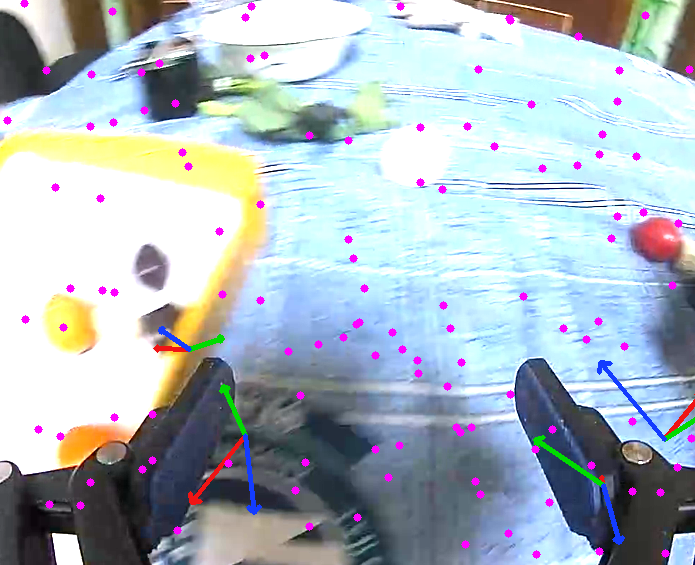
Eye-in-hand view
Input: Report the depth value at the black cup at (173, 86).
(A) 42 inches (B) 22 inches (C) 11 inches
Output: (C) 11 inches
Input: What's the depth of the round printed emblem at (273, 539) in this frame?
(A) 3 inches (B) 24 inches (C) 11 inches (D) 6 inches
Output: (D) 6 inches
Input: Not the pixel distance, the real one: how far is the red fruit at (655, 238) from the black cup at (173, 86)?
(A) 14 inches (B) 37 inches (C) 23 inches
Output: (A) 14 inches
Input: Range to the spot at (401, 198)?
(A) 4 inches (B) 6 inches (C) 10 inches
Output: (C) 10 inches
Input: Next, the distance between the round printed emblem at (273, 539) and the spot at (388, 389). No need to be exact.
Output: 3 inches.
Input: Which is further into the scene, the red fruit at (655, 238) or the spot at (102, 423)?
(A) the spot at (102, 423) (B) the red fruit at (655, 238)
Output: (B) the red fruit at (655, 238)
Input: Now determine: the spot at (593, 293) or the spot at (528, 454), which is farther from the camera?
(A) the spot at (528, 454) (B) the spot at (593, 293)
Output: (B) the spot at (593, 293)
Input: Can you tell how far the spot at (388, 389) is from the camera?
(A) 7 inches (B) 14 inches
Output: (A) 7 inches
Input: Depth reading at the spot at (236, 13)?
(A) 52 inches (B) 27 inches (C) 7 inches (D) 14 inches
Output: (D) 14 inches
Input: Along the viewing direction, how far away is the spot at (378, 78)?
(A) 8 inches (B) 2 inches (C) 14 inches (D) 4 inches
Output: (C) 14 inches
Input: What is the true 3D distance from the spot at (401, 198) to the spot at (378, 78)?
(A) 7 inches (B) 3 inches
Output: (A) 7 inches
